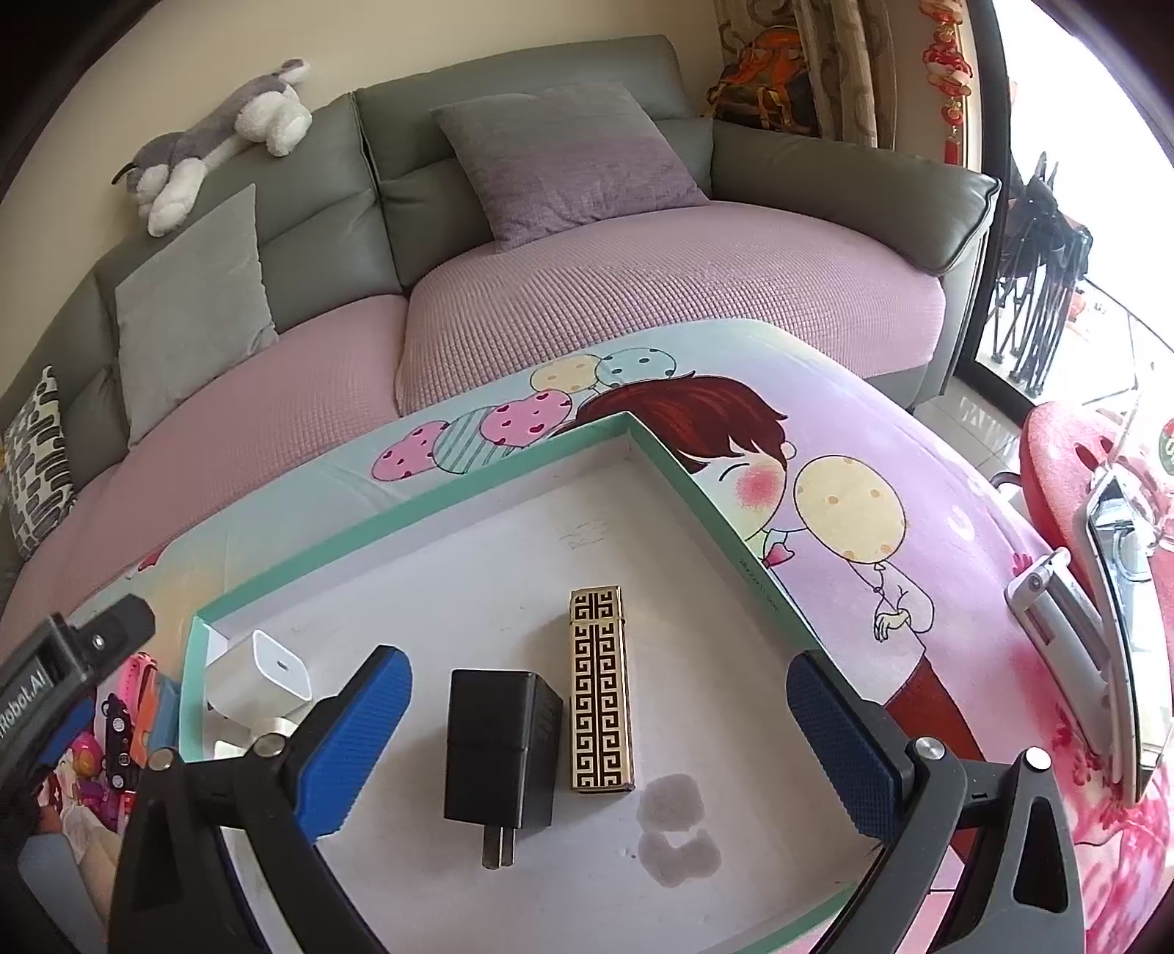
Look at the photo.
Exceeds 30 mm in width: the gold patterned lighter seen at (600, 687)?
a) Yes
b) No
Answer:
b
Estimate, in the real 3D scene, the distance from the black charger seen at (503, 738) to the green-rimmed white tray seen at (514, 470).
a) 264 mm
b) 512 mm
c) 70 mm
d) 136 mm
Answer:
d
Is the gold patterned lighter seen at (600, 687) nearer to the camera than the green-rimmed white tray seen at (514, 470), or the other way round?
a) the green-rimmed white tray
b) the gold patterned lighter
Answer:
b
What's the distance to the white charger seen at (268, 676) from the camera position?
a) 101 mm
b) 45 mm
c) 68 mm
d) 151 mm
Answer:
d
